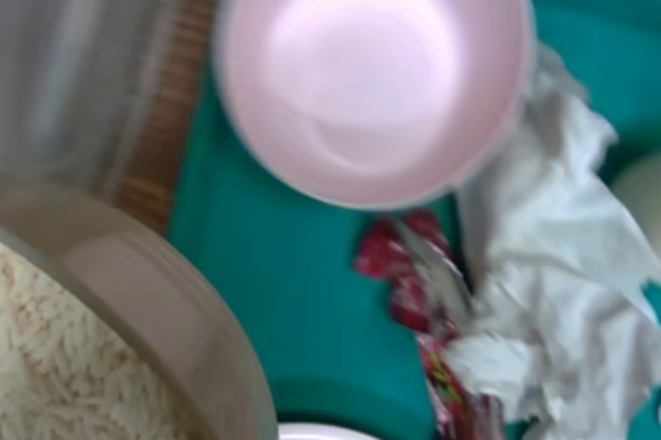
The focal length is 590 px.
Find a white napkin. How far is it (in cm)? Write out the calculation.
Location: (561, 349)
Endpoints: (470, 329), (657, 266)
Size in pixels = √((657 − 470)² + (329 − 266)²) = 197 px
True size ≈ 7.5 cm
Depth = focal length × true size ÷ size in pixels = 590 × 7.5 ÷ 197 = 22.5 cm
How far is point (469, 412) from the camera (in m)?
0.262
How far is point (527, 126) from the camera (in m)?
0.224
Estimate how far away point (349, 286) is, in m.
0.286
